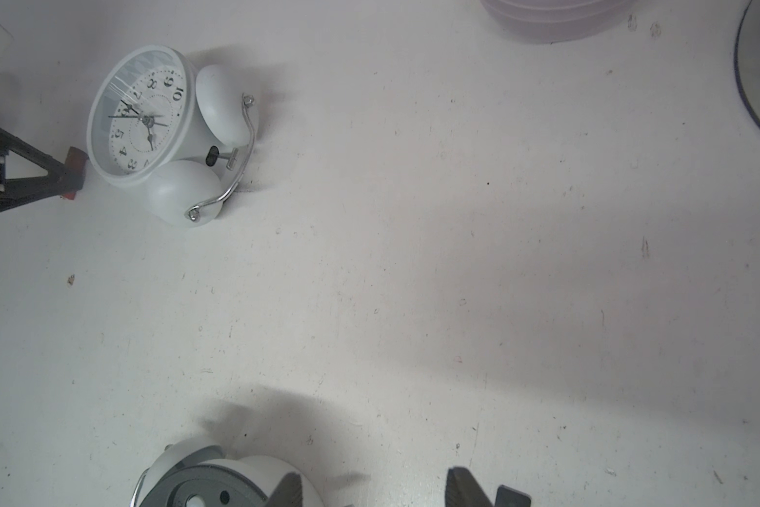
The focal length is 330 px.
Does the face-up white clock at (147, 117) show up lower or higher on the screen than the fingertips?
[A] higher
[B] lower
A
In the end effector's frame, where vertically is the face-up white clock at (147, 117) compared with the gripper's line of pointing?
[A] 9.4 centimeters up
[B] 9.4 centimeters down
A
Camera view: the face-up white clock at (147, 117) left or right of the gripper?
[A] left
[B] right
A
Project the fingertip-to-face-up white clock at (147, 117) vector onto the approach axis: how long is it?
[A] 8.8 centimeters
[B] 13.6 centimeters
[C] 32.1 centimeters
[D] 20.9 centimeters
D
